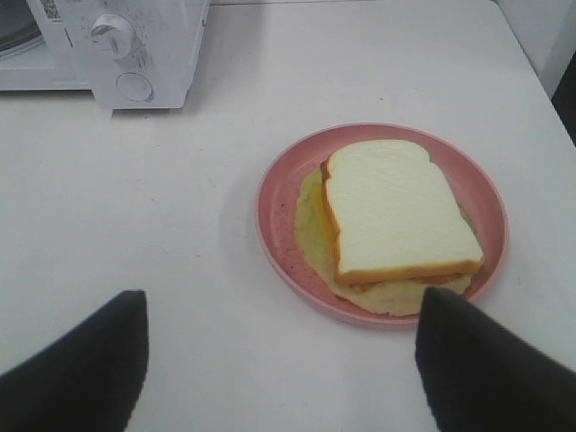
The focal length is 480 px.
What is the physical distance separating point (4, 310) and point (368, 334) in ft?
0.953

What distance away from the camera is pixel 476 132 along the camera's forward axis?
0.502 metres

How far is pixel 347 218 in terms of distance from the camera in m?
0.375

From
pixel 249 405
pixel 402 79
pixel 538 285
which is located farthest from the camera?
pixel 402 79

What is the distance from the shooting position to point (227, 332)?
0.375 meters

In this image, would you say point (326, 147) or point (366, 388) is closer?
point (366, 388)

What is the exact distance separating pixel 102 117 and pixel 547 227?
462 mm

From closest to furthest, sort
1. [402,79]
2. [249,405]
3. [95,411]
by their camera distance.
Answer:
[95,411], [249,405], [402,79]

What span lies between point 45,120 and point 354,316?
1.340 ft

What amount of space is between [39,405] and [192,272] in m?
0.342

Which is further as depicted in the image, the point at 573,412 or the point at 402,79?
the point at 402,79

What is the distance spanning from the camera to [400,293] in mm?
365

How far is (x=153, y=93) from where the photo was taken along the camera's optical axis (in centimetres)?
50.0

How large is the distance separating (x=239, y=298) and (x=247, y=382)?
67 mm

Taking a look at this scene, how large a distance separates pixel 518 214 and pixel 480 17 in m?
0.333

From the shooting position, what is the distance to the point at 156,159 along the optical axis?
0.492m

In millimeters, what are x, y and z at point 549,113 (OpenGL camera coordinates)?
(279, 110, -518)

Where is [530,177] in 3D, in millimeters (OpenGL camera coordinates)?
(229, 36, -462)

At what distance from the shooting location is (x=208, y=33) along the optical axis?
0.633 meters

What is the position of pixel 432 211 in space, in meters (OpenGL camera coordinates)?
(0.112, 0.004, -0.376)

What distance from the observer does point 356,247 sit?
1.178ft

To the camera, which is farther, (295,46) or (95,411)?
(295,46)

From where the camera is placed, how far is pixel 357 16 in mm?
647
